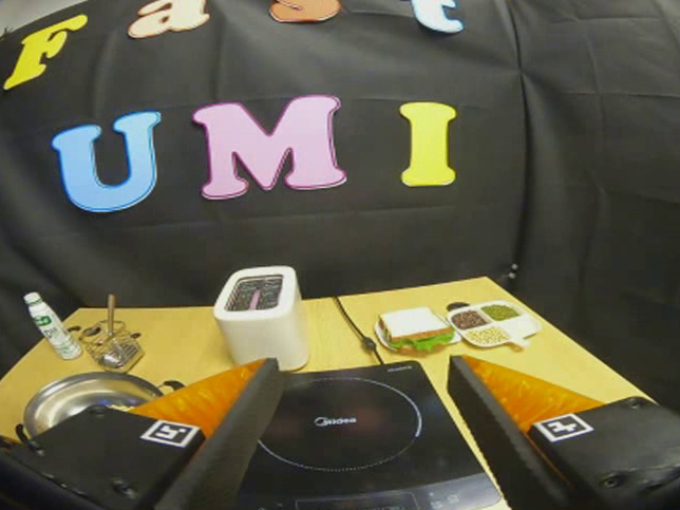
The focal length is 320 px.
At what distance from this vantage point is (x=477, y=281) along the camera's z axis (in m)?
0.792

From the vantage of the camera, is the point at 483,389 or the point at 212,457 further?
the point at 483,389

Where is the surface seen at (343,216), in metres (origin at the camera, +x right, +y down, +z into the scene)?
(0.008, -0.104, 0.775)

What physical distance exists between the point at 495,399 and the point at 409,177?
0.737 m

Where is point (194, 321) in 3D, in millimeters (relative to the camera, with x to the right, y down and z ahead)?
(-349, 179, 691)

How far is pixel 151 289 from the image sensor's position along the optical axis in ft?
2.501

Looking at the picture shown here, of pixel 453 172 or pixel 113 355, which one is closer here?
pixel 113 355

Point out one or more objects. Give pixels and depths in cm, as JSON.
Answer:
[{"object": "induction cooktop", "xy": [347, 439], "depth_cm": 30.0}]

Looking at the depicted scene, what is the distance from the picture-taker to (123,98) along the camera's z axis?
554 mm

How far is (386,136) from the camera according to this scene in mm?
715

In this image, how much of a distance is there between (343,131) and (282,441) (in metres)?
0.697

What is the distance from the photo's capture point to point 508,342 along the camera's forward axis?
1.578 feet

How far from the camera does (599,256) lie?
0.639 metres

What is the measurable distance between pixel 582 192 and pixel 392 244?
56.8 cm

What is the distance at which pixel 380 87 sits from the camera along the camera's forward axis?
66.3cm

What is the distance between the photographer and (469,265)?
89.2 cm

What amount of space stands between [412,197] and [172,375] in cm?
70.9

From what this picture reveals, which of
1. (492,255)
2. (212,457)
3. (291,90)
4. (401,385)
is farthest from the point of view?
(492,255)
